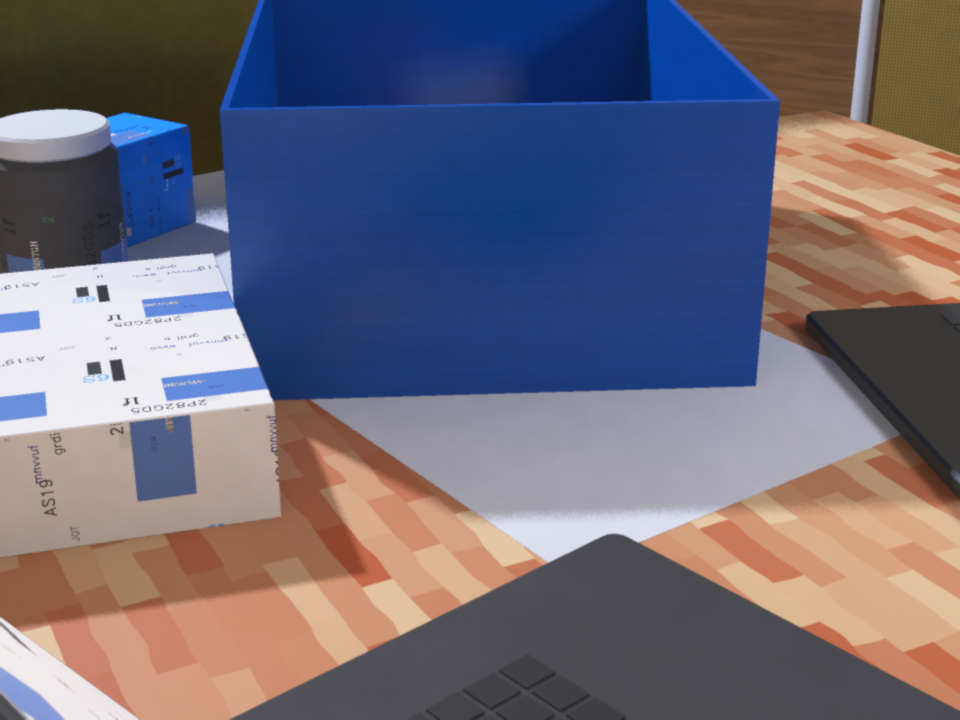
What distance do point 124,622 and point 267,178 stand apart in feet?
0.865

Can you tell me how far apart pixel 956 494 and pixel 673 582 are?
0.598 ft

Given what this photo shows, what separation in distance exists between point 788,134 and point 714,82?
1.527 feet

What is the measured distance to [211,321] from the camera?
0.794 meters

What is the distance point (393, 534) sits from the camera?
0.713 m

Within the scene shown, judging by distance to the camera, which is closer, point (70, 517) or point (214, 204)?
point (70, 517)

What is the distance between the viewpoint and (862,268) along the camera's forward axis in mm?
1050

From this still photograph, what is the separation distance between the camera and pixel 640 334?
84.9 centimetres

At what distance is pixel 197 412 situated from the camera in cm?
69.3

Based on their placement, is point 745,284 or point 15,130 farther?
point 15,130

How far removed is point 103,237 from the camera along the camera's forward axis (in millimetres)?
960

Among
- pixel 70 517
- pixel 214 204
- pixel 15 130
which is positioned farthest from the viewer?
pixel 214 204

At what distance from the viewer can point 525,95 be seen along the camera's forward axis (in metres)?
1.191

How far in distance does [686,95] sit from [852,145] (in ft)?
1.242

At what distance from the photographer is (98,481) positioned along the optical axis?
2.268ft

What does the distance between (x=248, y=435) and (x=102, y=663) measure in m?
0.135

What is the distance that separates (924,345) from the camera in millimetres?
894

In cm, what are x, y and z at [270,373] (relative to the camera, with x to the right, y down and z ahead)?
(-11.9, 0.8, 84.2)

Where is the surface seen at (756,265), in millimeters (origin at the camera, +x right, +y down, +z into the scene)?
(156, -53, 837)

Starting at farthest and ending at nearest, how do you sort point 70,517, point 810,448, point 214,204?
point 214,204, point 810,448, point 70,517

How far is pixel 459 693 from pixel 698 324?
13.28 inches

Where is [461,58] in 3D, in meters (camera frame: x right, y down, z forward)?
(-0.015, -0.240, 1.175)
